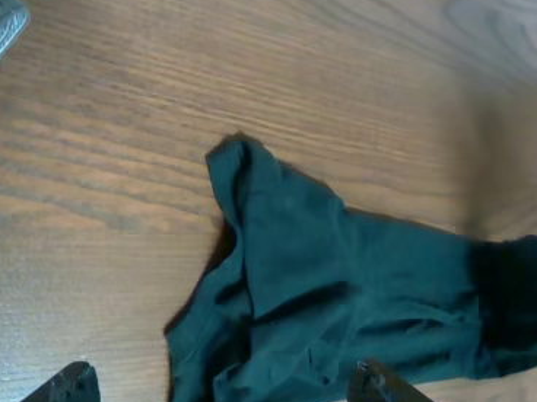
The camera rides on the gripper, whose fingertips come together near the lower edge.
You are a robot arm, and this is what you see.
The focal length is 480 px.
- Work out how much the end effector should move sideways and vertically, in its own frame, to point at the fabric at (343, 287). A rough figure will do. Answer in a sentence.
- Move the gripper 10 centimetres right and 15 centimetres down.
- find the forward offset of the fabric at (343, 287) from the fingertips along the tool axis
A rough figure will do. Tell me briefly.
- Around 25 centimetres forward.
